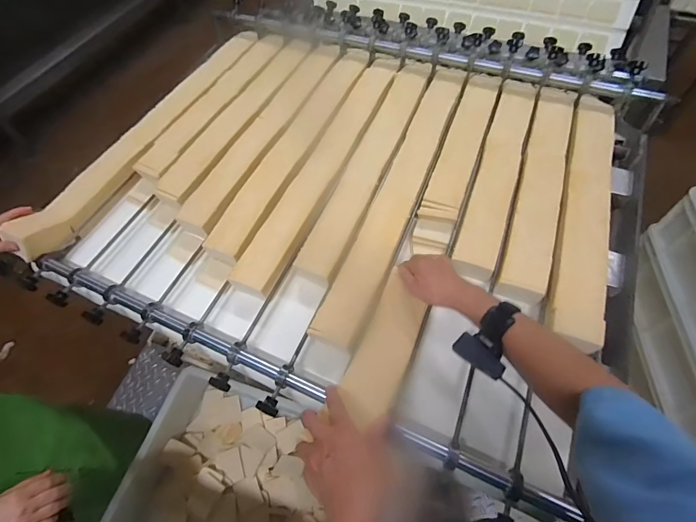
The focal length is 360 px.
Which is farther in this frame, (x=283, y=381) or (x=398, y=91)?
(x=398, y=91)

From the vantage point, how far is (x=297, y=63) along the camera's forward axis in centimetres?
100.9

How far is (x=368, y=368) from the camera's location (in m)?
0.558

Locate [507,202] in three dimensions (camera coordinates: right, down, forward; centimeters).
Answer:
(31.5, -11.5, 69.4)

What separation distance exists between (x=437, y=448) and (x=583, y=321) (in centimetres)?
31.2

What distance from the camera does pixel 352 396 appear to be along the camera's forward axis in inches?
20.45

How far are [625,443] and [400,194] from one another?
531 mm

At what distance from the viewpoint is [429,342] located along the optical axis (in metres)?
0.616

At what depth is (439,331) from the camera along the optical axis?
0.620 metres

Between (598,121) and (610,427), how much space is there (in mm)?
741

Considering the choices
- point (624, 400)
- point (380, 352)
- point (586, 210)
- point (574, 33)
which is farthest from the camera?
point (574, 33)

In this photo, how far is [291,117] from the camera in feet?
2.974

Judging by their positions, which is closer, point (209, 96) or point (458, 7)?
point (209, 96)

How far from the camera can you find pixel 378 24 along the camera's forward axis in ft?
3.674

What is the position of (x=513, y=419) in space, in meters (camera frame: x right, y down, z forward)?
(0.254, 0.244, 0.542)

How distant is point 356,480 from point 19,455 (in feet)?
2.318

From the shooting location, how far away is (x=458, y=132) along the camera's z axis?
2.716 ft

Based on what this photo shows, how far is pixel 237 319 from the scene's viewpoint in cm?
69.3

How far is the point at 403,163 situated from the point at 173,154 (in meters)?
0.548

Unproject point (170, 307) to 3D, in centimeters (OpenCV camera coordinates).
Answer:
(-34.5, 9.0, 69.8)

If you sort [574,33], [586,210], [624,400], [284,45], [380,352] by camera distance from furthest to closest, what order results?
[574,33], [284,45], [586,210], [380,352], [624,400]

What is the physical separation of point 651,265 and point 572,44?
795 mm

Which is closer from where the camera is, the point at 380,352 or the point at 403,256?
the point at 380,352
